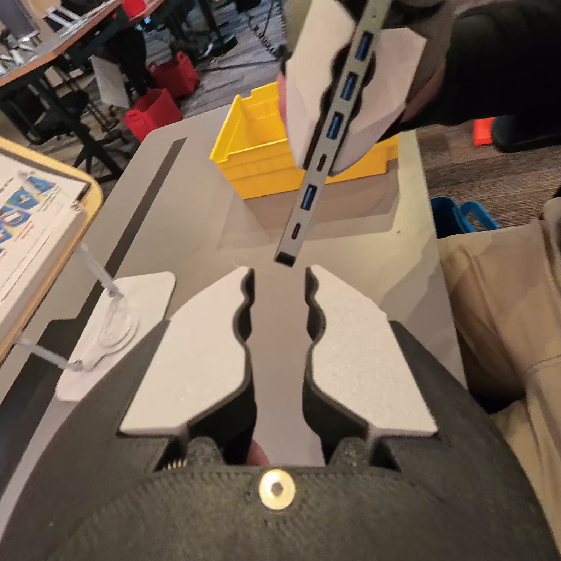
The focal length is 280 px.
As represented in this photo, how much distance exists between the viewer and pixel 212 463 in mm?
54

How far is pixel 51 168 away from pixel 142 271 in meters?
0.209

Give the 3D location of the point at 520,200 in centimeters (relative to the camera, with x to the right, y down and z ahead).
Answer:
(96.9, -31.4, 117.3)

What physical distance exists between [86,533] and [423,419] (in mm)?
66

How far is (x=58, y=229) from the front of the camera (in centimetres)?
35.2

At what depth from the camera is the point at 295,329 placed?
370mm

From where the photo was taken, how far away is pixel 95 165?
295.2cm

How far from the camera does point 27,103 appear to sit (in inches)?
90.36

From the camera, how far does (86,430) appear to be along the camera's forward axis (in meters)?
0.060

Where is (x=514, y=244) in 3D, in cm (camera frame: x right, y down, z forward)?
(29.4, -4.3, 36.2)

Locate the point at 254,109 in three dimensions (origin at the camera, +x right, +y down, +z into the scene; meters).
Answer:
(-0.055, -0.351, 0.611)

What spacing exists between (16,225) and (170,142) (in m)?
0.597

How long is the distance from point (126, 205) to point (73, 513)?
0.794 metres

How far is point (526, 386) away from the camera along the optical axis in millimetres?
296

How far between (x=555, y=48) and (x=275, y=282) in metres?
0.362

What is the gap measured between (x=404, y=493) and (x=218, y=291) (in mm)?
81

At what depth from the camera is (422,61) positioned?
0.159 meters

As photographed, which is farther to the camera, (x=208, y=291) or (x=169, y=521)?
(x=208, y=291)

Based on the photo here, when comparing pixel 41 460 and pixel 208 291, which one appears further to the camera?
pixel 208 291

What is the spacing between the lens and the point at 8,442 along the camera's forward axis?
421 mm
